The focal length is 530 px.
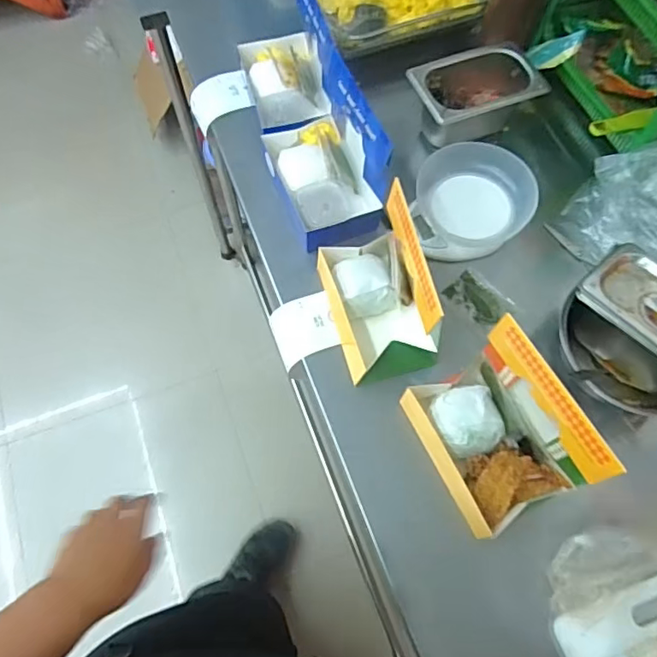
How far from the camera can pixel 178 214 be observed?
1.803m

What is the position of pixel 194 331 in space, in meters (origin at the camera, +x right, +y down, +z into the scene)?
(-0.442, 0.010, 1.764)

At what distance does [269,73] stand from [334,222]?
0.296 m

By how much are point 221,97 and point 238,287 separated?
93.2 centimetres

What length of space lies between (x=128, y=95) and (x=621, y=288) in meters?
2.031

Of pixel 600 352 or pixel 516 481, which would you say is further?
pixel 600 352

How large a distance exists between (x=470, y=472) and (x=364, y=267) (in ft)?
0.916

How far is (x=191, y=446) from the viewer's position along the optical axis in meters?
1.656

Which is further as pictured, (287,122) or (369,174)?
(287,122)

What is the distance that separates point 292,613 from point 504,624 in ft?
2.971

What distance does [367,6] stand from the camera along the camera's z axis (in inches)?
33.88

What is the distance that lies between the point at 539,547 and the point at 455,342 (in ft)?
0.830

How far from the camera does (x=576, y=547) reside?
555 millimetres

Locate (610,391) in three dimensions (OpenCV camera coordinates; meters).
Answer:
(0.342, 0.076, 0.648)

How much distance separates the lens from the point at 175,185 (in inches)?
70.36

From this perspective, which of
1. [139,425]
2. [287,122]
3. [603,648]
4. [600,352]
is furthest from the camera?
[139,425]

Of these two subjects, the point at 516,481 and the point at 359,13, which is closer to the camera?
the point at 516,481

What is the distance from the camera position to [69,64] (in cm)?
219.9

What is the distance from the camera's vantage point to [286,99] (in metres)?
0.784

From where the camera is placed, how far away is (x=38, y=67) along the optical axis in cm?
214.4

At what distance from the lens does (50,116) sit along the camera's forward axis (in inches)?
88.33

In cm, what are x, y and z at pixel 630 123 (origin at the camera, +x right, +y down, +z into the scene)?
(40.9, -27.8, 72.5)

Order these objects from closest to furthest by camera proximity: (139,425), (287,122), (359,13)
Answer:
(287,122) → (359,13) → (139,425)
